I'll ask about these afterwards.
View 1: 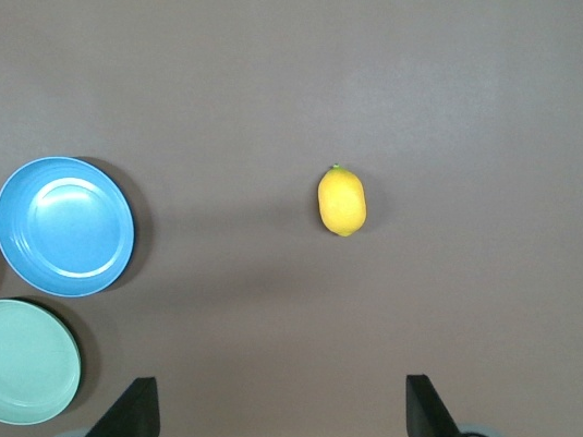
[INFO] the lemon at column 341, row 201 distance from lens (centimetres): 52.6
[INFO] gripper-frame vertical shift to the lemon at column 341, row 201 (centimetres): 5.1 up
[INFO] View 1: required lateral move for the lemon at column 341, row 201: right
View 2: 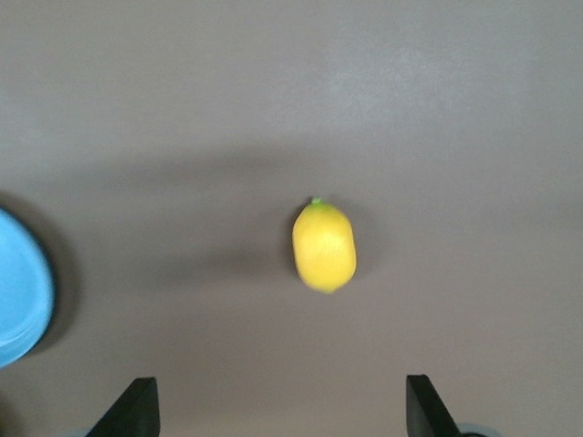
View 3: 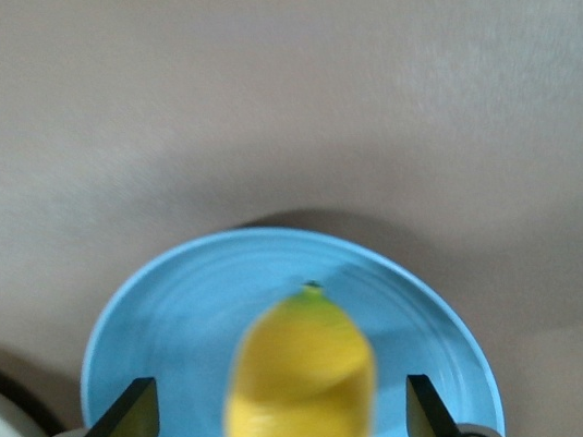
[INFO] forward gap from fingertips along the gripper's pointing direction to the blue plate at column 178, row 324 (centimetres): 5.5
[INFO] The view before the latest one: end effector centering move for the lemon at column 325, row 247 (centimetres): 2.6 to the right / 1.4 up
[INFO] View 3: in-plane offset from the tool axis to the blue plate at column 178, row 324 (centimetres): 5.7 to the left / 0.4 up
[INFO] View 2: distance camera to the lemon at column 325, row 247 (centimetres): 39.8
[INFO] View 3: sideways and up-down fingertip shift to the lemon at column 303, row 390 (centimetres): 0.8 to the right / 0.1 down
